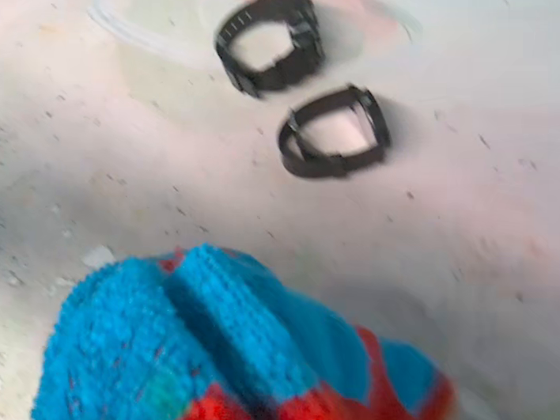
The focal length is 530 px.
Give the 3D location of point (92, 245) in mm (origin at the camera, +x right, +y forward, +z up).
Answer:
(-126, 349, -24)

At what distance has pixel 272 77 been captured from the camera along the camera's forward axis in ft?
1.300

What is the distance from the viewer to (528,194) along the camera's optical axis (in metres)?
0.384

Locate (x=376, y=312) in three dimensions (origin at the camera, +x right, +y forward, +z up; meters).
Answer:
(0.047, 0.343, -0.053)

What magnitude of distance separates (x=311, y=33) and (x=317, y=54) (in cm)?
1.8

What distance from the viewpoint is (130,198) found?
0.368m

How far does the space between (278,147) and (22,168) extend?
0.190 meters

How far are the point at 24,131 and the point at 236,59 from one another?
7.03 inches

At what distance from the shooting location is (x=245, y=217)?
1.199 feet

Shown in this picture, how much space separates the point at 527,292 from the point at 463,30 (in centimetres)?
18.7

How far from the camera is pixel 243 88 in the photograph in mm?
405

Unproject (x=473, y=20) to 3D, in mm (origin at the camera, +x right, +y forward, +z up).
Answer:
(130, 450, 131)

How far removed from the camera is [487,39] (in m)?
0.441

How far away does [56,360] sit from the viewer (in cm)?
9.5

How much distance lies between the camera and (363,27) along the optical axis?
44.6 cm

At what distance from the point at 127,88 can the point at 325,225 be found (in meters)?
0.181

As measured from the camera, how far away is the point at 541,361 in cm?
33.7

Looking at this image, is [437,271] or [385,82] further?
[385,82]

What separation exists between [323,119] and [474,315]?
14.5 cm
